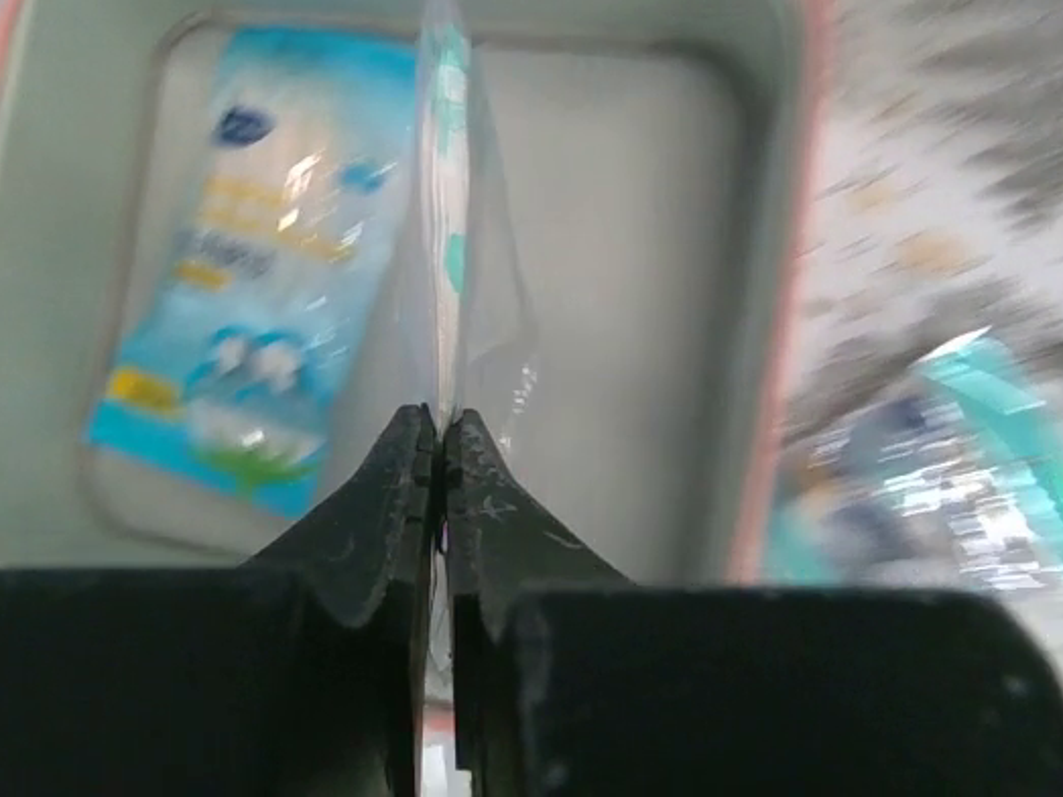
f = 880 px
How long is the blue packet at column 240, row 350, as best you can tell, in cm? Format: JSON Answer: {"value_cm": 17.4}
From where this photo was taken, how far away is the blue packet at column 240, row 350, in cm? Format: JSON Answer: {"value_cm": 31.4}
